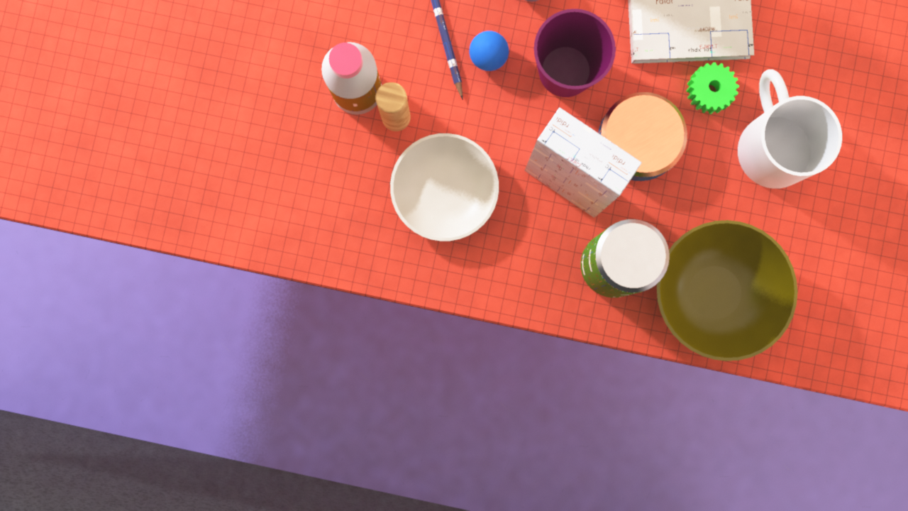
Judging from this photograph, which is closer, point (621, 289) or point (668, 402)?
point (621, 289)

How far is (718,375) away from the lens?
5.791 ft

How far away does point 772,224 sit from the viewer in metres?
1.067

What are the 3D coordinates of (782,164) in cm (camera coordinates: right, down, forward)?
(33.2, -9.2, 106.8)

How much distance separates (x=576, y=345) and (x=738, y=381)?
10.92 inches

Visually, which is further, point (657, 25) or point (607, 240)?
point (657, 25)

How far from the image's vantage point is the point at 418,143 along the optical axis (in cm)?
104.9

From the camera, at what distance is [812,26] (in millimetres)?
1083

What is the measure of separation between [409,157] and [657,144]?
245 millimetres

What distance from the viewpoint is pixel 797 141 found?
1.070 meters

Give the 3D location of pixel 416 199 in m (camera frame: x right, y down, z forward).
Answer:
(-0.038, -0.057, 1.064)

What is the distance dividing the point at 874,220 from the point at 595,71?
321 millimetres

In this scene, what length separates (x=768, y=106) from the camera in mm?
1052

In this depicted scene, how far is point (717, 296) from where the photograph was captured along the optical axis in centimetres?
105.7

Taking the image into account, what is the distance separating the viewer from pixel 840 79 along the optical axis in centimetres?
107.9

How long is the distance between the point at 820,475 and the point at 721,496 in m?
0.169

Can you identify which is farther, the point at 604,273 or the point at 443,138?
the point at 443,138
